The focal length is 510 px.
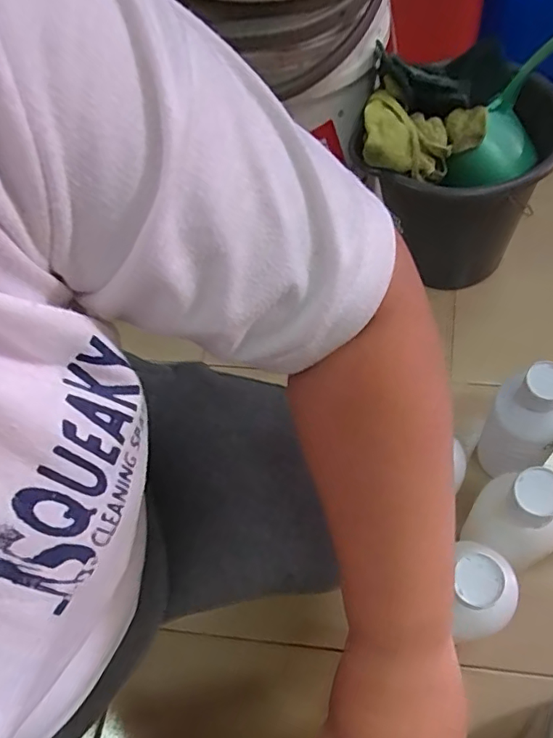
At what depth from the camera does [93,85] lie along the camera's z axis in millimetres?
154

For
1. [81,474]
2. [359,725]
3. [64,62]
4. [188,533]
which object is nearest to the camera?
[64,62]

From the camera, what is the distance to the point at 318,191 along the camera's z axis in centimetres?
20.5

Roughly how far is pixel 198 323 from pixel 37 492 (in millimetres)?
80

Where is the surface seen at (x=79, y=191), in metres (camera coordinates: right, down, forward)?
(-0.052, -0.047, 0.164)

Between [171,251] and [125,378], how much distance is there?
0.168ft

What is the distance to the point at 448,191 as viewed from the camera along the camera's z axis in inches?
25.21

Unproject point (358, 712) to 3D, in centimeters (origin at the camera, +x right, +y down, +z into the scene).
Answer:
(4.3, 17.9, 23.7)

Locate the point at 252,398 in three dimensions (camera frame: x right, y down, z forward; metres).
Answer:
(-0.014, 0.030, 0.435)

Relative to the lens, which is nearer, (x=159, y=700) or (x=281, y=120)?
(x=281, y=120)

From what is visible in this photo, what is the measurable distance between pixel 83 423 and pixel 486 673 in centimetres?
60.7

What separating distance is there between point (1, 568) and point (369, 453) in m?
0.147

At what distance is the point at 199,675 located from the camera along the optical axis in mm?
628

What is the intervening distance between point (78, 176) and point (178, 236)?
3.3 centimetres

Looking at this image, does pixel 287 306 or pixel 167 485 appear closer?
pixel 287 306

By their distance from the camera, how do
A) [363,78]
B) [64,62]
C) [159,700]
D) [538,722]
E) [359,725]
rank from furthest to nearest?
[363,78] → [159,700] → [538,722] → [359,725] → [64,62]

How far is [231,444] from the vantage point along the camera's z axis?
390 millimetres

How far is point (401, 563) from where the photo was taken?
23.2 centimetres

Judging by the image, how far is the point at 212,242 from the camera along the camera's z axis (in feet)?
0.610

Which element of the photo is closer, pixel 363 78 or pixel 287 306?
pixel 287 306

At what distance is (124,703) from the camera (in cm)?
63.2

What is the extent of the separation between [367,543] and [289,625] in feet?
1.493

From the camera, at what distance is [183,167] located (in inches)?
6.75
